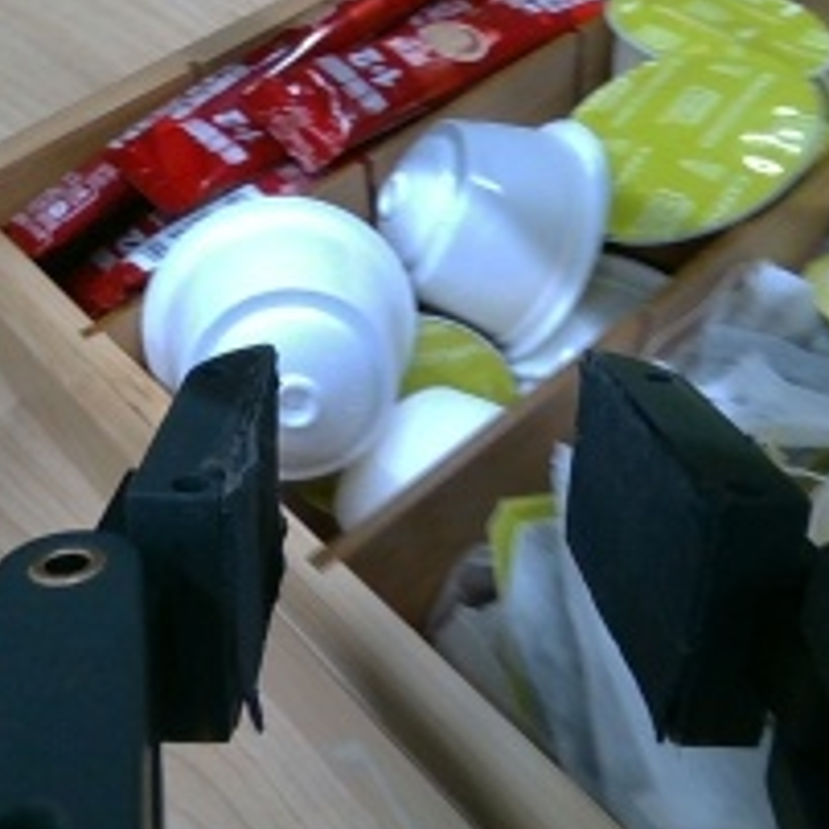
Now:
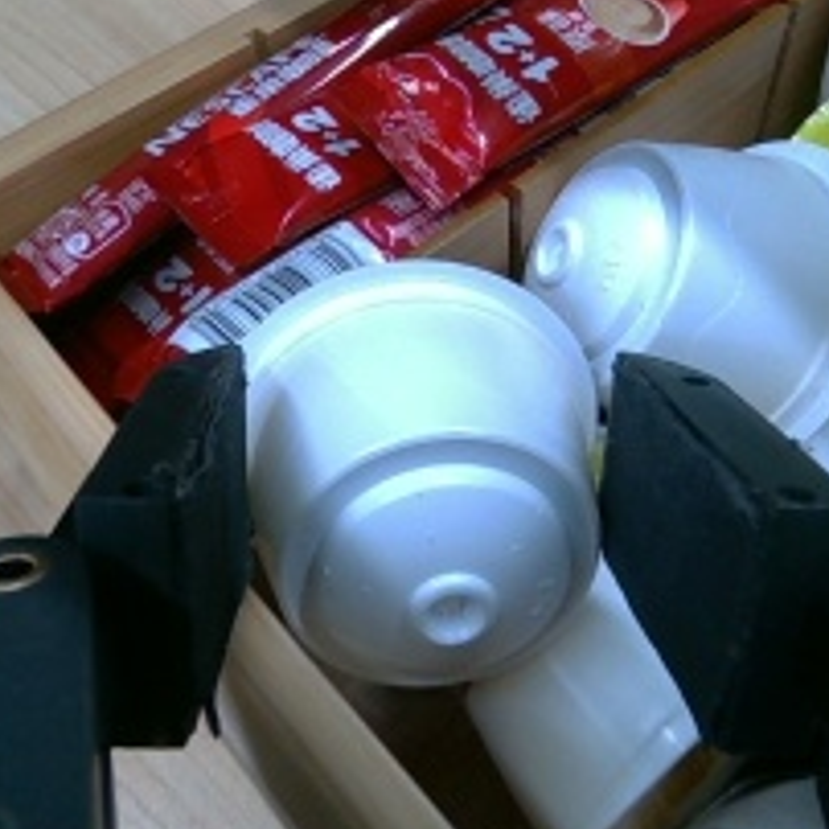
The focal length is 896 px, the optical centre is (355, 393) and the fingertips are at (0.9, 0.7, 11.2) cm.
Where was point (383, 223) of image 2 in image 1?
[276, 184]
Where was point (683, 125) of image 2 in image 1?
[495, 112]
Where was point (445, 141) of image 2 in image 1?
[318, 126]
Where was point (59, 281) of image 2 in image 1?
[46, 235]
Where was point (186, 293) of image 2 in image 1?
[138, 240]
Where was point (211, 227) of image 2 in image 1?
[155, 190]
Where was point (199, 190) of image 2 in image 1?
[147, 165]
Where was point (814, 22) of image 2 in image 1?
[601, 43]
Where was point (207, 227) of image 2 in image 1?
[152, 190]
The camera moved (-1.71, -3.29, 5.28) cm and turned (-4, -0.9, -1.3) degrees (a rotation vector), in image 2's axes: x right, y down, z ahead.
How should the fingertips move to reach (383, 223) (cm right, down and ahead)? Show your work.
In image 1: (276, 184)
Lens distortion: small
With the camera's turn undone = (276, 184) rotated by (4, 0.9, 1.3) degrees = (294, 116)
Disparity in y = 116 - 223 = -107 px
Pixels from centre = 116 - 393 = -277 px
Depth = (focal length · move down - pixels from centre · move ahead) / disparity = (896 · (-3.29) - (-277) · 5.28) / (-107) = (-2947.84 - (-1462.56)) / (-107) = -1485.28 / (-107) = 13.9 cm
Right of the camera = (x - centre x) · depth / focal length = (383 - 355) · 13.9 / 896 = 0.4 cm
Down from the camera = (y - centre y) · depth / focal length = (223 - 393) · 13.9 / 896 = -2.6 cm
Offset = (right, down, depth) - fingertips = (0.4, -2.6, 13.9) - (0.9, 0.7, 11.2) = (-0.5, -3.3, 2.7) cm
If I closed now, would that point be between the fingertips? no
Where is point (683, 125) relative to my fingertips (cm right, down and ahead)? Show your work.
In image 1: (495, 112)
Lens distortion: small
With the camera's turn undone = (495, 112) rotated by (4, 0.9, 1.3) degrees = (520, 44)
Disparity in x = 520 - 683 = -163 px
Pixels from centre = 520 - 355 = 165 px
Depth = (focal length · move right - pixels from centre · move ahead) / disparity = (896 · (-1.71) - 165 · 5.28) / (-163) = (-1532.16 - 871.2) / (-163) = -2403.36 / (-163) = 14.7 cm
Right of the camera = (x - centre x) · depth / focal length = (683 - 355) · 14.7 / 896 = 5.4 cm
Down from the camera = (y - centre y) · depth / focal length = (125 - 393) · 14.7 / 896 = -4.4 cm
Offset = (right, down, depth) - fingertips = (5.4, -4.4, 14.7) - (0.9, 0.7, 11.2) = (4.5, -5.1, 3.5) cm
If I closed now, would that point be between the fingertips? no
